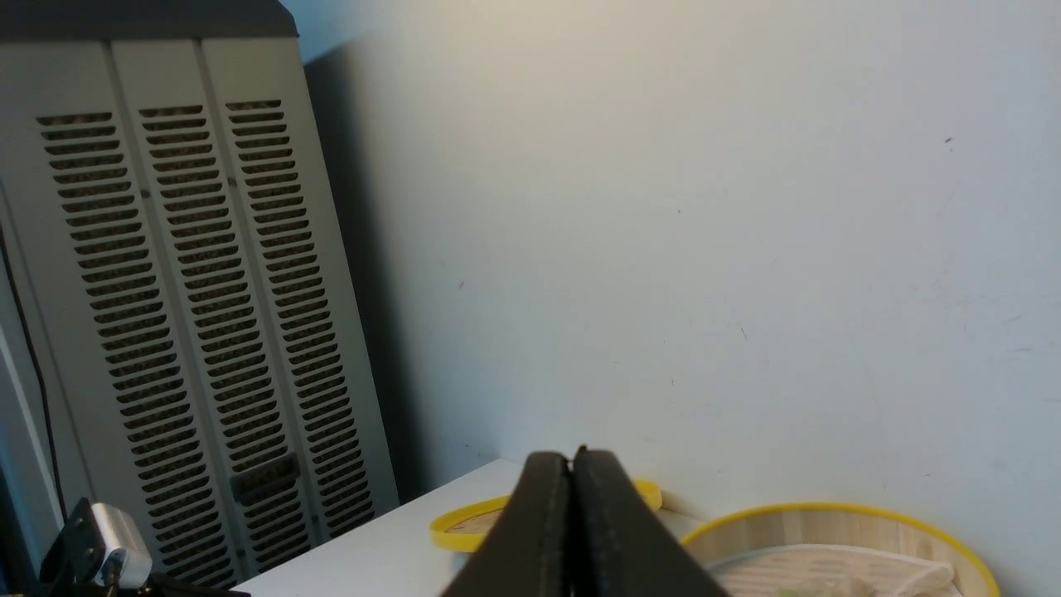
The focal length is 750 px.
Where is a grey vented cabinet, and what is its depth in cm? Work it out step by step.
Pixel: (181, 314)
Endpoints: (29, 313), (342, 242)
Span in pixels = sqrt((342 - 29)^2 + (313 - 242)^2) = 321 px
Real span: about 43.7 cm
Depth = focal length * real span / span in pixels = 750 * 43.7 / 321 = 102.1 cm
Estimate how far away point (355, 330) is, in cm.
125.0
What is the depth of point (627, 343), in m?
0.879
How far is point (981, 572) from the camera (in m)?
0.586
